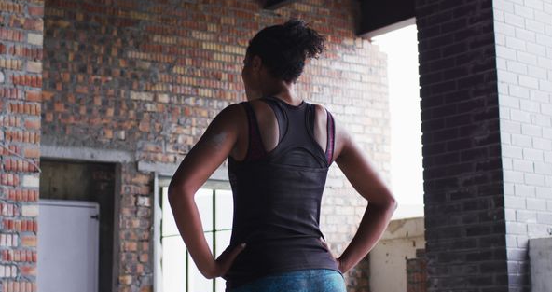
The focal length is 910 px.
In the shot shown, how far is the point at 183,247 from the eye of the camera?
8.88 metres

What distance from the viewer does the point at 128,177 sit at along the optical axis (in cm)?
818

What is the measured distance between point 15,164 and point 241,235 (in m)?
2.90

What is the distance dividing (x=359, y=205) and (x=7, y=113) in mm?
5352

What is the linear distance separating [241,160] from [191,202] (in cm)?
17

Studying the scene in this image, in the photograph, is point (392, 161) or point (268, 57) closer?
point (268, 57)

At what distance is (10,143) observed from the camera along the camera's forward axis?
4876 millimetres

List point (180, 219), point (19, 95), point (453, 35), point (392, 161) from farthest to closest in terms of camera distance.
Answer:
1. point (392, 161)
2. point (453, 35)
3. point (19, 95)
4. point (180, 219)

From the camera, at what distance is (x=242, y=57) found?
921cm

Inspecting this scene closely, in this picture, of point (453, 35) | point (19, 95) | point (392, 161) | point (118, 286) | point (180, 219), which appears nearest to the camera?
point (180, 219)

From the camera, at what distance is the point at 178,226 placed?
2.31 metres

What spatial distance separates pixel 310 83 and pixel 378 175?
22.4 feet

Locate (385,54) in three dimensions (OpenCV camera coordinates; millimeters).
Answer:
(1226, -1023, 10166)

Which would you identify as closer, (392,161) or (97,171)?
(97,171)

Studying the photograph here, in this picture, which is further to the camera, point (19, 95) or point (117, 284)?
point (117, 284)

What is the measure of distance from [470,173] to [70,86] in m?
3.91

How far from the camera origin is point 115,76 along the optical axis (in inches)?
324

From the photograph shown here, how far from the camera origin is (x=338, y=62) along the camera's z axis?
9.73 m

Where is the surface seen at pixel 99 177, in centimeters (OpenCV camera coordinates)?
(-160, 29, 818)

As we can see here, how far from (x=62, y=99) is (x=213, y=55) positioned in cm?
164

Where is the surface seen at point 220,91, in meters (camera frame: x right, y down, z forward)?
(-0.54, -0.53, 8.88)

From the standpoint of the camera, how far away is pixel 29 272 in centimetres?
483

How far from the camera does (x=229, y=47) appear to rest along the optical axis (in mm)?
9008
